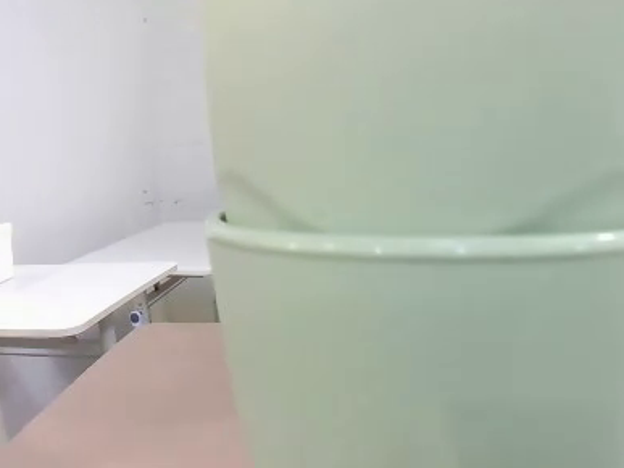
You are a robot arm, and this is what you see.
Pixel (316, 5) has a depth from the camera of 0.07 m.
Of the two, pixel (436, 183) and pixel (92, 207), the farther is pixel (92, 207).
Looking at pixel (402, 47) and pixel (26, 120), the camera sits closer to pixel (402, 47).
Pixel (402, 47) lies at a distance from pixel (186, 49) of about 3.51 m.
